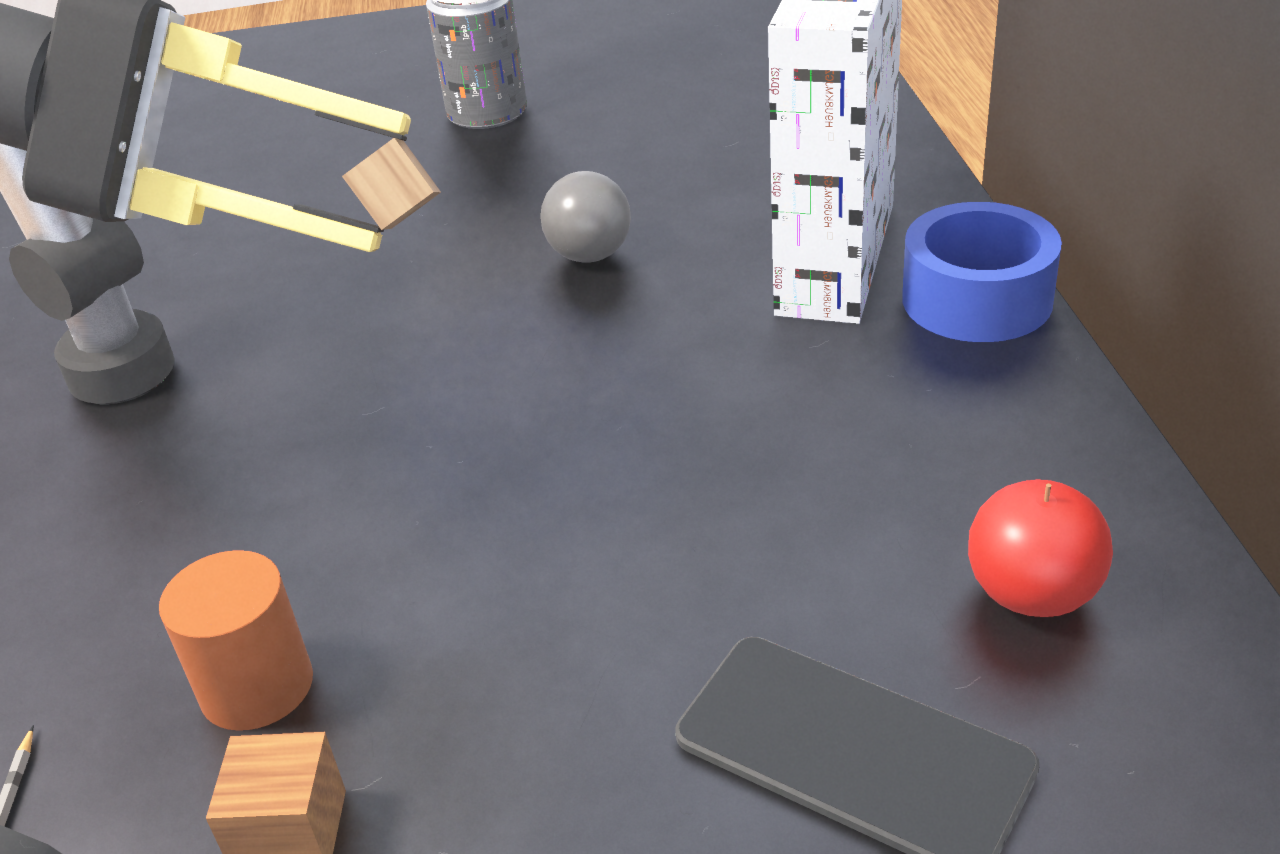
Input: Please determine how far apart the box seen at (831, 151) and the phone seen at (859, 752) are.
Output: 0.388 m.
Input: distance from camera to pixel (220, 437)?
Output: 0.875 m.
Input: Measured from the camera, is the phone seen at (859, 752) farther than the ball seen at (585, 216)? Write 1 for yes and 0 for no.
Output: 0
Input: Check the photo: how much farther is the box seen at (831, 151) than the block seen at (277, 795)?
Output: 0.247 m.
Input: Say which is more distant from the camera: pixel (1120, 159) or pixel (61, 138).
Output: Pixel (1120, 159).
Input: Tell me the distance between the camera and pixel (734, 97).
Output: 1.206 m.
